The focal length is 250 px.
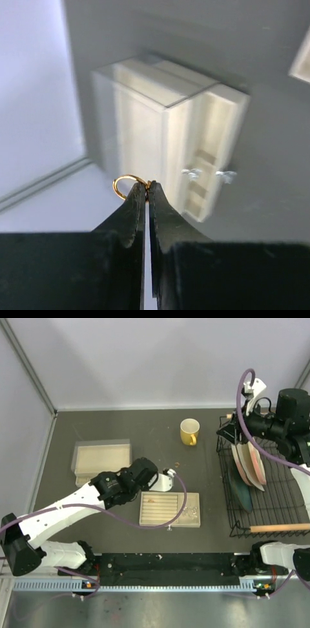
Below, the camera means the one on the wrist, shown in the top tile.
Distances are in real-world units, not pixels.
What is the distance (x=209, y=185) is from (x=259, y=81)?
0.572 feet

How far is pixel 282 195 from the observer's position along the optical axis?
324 mm

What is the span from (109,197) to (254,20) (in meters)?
0.580

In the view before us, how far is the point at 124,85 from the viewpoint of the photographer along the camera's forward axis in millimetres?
353

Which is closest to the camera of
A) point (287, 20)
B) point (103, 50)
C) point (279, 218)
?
point (287, 20)

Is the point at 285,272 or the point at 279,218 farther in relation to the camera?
the point at 279,218

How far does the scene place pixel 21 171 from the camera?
0.675 meters

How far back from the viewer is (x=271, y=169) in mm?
319

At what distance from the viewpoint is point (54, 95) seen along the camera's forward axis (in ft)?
2.054

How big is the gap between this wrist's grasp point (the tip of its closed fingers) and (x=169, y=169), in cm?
24.1

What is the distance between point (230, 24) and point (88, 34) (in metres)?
0.308

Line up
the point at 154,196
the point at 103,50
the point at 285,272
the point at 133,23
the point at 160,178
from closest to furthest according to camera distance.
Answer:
the point at 285,272
the point at 154,196
the point at 133,23
the point at 160,178
the point at 103,50

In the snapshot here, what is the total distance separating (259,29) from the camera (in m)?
0.255

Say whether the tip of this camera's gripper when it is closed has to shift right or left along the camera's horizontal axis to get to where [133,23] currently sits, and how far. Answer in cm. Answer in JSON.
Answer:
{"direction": "left", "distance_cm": 2.9}

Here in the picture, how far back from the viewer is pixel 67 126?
70.5 centimetres

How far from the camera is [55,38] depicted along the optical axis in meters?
0.553

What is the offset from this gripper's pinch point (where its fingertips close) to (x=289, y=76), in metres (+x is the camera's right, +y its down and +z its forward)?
(0.138, -0.097, 0.106)

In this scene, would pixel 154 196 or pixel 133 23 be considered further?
pixel 133 23

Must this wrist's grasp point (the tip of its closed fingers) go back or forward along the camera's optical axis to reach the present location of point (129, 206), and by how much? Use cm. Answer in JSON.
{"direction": "back", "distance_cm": 4.6}

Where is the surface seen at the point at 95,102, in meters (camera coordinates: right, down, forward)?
(-0.137, -0.122, 0.579)

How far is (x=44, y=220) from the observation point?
2.140 feet

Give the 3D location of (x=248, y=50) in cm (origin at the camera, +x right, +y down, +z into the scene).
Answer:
(10.0, -11.2, 27.2)

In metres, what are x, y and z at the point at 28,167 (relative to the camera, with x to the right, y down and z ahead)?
(-0.350, 0.035, 0.685)

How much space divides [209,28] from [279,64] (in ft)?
0.304

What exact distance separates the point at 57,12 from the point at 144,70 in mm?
337

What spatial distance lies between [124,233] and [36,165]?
0.705 m
